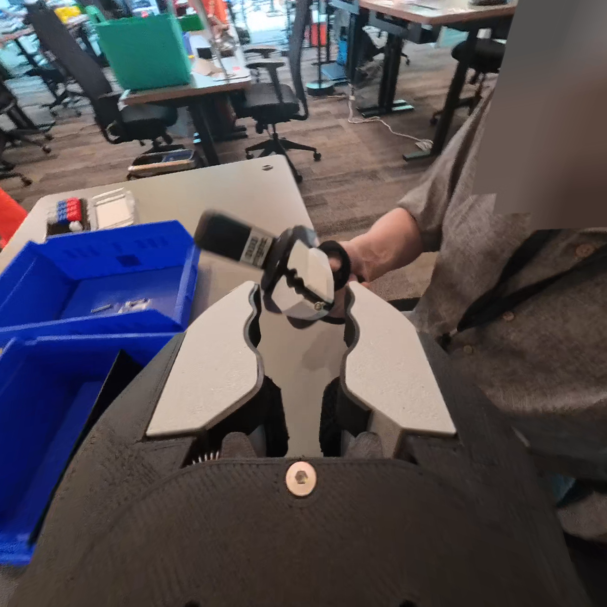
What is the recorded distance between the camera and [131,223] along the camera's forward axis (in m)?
0.647

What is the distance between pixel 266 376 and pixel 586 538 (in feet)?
1.320

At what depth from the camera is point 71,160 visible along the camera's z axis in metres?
2.628

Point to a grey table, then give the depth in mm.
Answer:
(230,196), 703 mm

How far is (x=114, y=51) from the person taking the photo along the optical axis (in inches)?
53.91

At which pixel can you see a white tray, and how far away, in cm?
[113,210], 69.8 cm

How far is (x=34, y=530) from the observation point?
238mm

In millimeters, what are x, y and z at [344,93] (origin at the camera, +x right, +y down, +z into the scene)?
(524, -2695, 3262)

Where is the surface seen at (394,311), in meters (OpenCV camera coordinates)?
(0.037, 0.003, 0.103)

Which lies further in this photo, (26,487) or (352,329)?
(26,487)

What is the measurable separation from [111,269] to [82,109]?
4876mm

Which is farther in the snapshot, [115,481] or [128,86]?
[128,86]

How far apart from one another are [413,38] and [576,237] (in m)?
2.283

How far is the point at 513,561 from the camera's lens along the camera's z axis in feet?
0.130

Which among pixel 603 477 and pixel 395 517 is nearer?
pixel 395 517

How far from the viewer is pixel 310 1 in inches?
56.24

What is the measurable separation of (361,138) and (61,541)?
296.5 cm

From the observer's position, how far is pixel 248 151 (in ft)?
7.388

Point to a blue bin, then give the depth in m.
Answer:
(98, 289), 0.525 m

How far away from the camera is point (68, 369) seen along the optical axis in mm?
387
